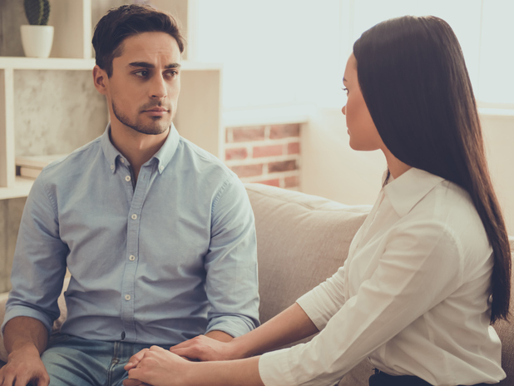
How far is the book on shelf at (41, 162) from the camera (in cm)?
221.3
